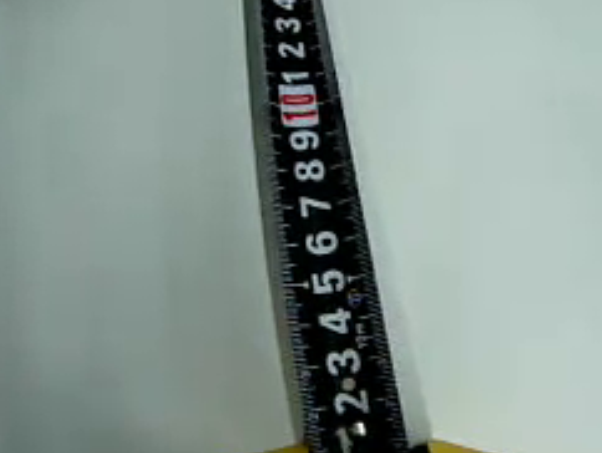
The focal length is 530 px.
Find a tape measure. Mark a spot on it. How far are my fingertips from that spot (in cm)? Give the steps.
Where the fingertips would meet: at (384, 424), depth ≈ 12.5 cm
Tape measure: at (322, 267), depth ≈ 11.8 cm
Ahead = object depth − fingertip depth = 11.8 − 12.5 = -0.7 cm
Right of the fingertips ≈ -1.4 cm
Down from the fingertips ≈ -4.3 cm
Straight-line distance = √(ahead² + right² + down²) = √((-0.7)² + (-1.4)² + (-4.3)²) = 4.6 cm
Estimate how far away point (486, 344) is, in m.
0.133
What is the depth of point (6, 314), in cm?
13.3
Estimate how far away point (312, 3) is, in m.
0.148
